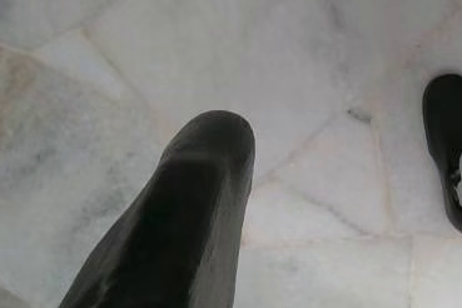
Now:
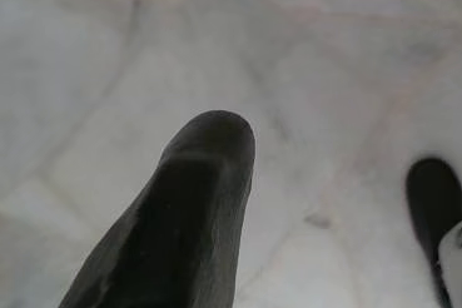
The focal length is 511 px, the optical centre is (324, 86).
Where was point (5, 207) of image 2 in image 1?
[45, 54]
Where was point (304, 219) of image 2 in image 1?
[346, 111]
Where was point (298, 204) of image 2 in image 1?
[342, 95]
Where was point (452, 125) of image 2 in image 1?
out of view
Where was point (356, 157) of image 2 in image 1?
[408, 57]
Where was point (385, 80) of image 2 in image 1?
out of view
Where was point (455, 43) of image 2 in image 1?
out of view
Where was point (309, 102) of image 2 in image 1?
out of view
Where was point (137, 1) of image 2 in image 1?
out of view
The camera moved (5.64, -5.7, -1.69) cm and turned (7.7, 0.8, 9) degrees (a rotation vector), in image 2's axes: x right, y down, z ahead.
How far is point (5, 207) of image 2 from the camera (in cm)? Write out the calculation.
In image 1: (45, 54)
Lens distortion: small
Without the rotation = (45, 54) rotated by (-7.7, -0.8, -9) degrees = (38, 168)
Disparity in y = 168 − 207 = -39 px
Pixels from centre = 168 − 86 = 82 px
Depth = (focal length × move down − pixels from centre × move ahead) ÷ disparity = (511 × (-5.7) − 82 × (-1.69)) ÷ (-39) = (-2912.7 − (-138.58)) ÷ (-39) = -2774.12 ÷ (-39) = 71.1 cm
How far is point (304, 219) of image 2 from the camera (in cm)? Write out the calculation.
In image 1: (346, 111)
Lens distortion: small
Without the rotation = (346, 111) rotated by (-7.7, -0.8, -9) degrees = (348, 177)
Disparity in x = 348 − 304 = 44 px
Pixels from centre = 348 − 324 = 24 px
Depth = (focal length × move right − pixels from centre × move ahead) ÷ disparity = (511 × 5.64 − 24 × (-1.69)) ÷ 44 = (2882.04 − (-40.56)) ÷ 44 = 2922.6 ÷ 44 = 66.4 cm
